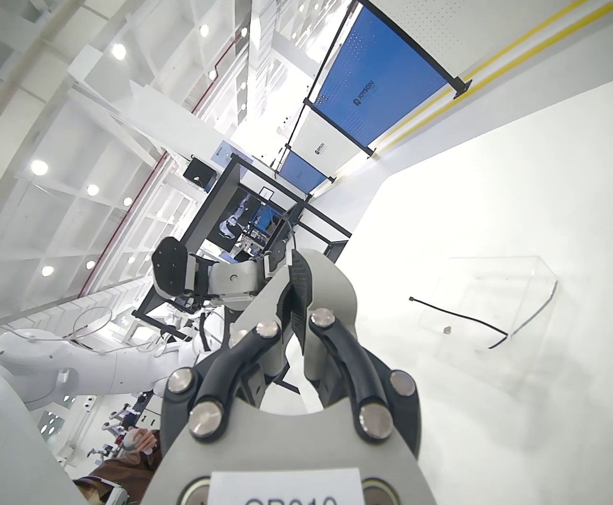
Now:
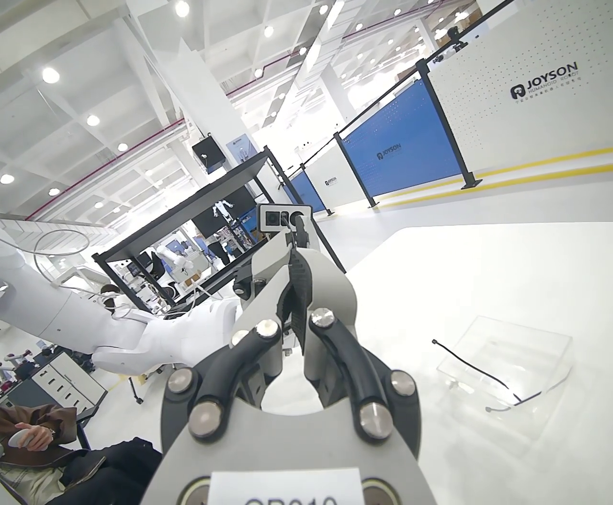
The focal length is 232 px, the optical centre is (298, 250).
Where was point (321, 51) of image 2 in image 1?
[262, 23]
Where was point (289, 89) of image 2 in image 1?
[248, 75]
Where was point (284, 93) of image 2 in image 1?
[244, 81]
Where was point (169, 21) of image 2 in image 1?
[112, 69]
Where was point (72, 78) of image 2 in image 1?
[58, 161]
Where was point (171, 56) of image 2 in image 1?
[128, 100]
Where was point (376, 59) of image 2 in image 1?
[319, 3]
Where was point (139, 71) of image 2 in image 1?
[108, 127]
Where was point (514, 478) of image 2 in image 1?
[508, 418]
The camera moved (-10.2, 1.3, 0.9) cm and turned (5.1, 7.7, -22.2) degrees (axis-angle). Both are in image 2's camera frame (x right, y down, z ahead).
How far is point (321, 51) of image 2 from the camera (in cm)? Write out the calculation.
Same point in image 1: (262, 23)
Lens distortion: too large to triangulate
Depth ≈ 418.2 cm
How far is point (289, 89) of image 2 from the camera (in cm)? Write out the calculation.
Same point in image 1: (248, 75)
Lens distortion: too large to triangulate
Depth ≈ 498.8 cm
